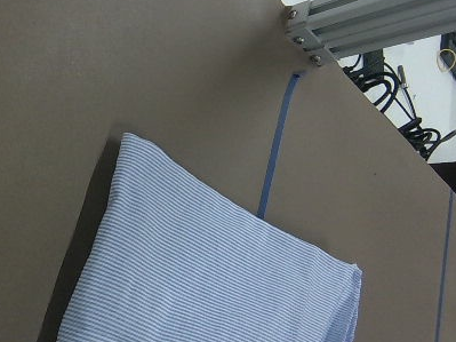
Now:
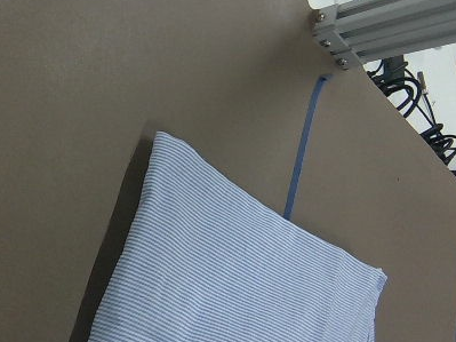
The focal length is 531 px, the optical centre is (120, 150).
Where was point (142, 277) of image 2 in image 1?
[109, 280]
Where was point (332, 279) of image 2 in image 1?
[307, 276]
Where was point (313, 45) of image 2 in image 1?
[286, 42]
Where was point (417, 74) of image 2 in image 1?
[397, 68]
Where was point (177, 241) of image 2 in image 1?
[146, 243]
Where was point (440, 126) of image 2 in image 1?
[419, 120]
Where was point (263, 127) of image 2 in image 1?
[235, 126]
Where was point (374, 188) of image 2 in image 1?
[350, 184]
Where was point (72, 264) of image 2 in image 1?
[37, 269]
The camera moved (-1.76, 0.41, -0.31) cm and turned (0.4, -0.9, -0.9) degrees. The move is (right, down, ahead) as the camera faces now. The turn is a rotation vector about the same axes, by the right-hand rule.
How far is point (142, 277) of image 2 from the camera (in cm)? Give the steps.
Same point in image 1: (109, 280)
Lens distortion: small
With the camera's turn undone = (109, 280) rotated by (-0.4, 0.9, 0.9) degrees = (115, 284)
Parallax in x = 115 − 142 = -27 px
Pixels from centre = 115 − 120 = -5 px
Depth = (focal length × move right − pixels from centre × move ahead) ÷ parallax = (531 × (-1.76) − (-5) × (-0.31)) ÷ (-27) = (-934.56 − 1.55) ÷ (-27) = -936.11 ÷ (-27) = 34.7 cm
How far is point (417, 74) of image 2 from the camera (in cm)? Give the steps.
Same point in image 1: (397, 68)
Lens distortion: small
With the camera's turn undone = (397, 68) rotated by (-0.4, 0.9, 0.9) degrees = (409, 76)
Parallax in x = 409 − 417 = -8 px, too small to triangulate
Estimated depth ≈ 92.3 cm
